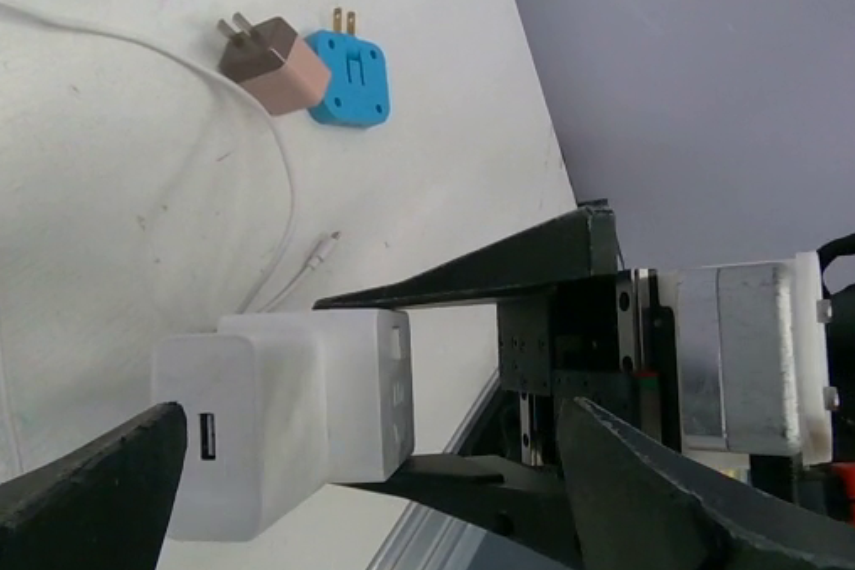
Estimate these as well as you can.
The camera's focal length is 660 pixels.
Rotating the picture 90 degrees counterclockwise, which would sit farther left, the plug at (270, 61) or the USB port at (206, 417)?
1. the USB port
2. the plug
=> 2
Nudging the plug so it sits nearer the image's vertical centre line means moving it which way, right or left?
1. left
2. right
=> 2
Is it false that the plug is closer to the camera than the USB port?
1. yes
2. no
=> 1
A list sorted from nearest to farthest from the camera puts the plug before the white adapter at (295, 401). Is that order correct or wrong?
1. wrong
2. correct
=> 1
